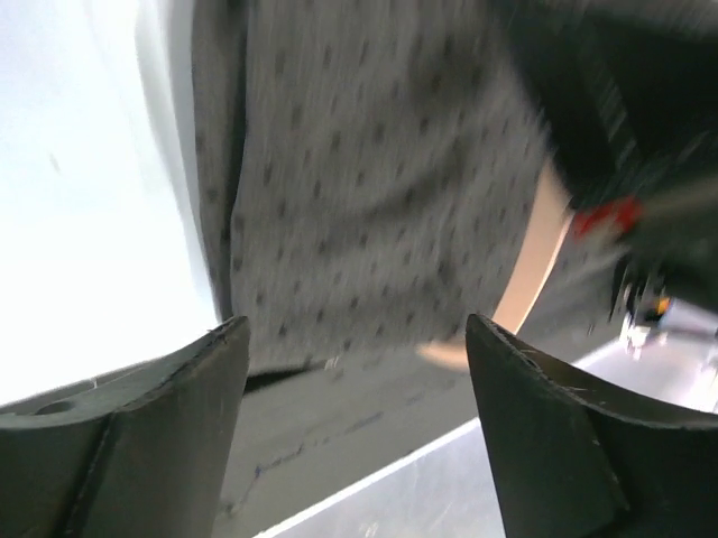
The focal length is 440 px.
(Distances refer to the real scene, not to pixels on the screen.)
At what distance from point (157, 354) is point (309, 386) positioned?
0.09 m

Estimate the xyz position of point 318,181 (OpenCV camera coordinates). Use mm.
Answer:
(-19, -39, 195)

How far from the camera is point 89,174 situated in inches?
6.57

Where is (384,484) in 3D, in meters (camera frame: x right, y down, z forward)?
(0.019, 0.176, 0.349)

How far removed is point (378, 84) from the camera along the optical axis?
7.67 inches

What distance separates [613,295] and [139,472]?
17.78 inches

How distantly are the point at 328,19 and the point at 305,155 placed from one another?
0.05 m

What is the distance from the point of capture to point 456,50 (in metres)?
0.21

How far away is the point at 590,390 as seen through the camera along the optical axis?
81mm

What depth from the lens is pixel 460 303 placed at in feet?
0.97

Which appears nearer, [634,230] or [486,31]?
[634,230]

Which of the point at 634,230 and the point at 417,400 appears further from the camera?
the point at 417,400

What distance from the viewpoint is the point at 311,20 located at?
17.2 centimetres

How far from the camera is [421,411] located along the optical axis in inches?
13.21

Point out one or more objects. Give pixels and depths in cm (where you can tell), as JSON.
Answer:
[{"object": "skirt", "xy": [370, 168], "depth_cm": 20.7}, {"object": "hanger", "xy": [533, 269]}]

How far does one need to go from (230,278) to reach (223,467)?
10.5cm

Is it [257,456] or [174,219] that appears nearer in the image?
[174,219]

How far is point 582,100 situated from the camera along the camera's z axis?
14.2 cm
